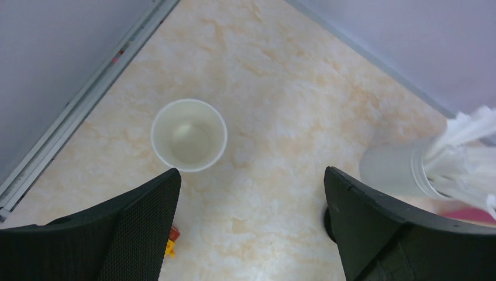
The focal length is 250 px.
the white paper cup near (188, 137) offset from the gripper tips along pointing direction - 21.6 centimeters
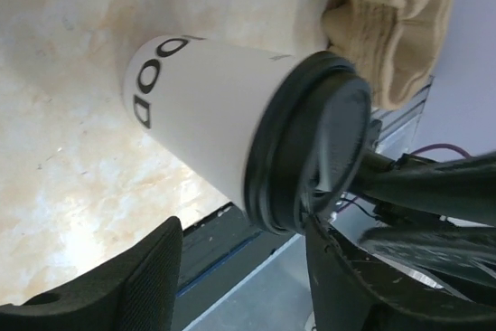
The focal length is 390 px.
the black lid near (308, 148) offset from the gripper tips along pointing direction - 2.5 centimeters
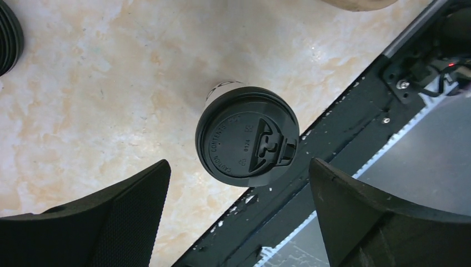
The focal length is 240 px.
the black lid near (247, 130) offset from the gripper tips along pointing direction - 4.3 centimeters
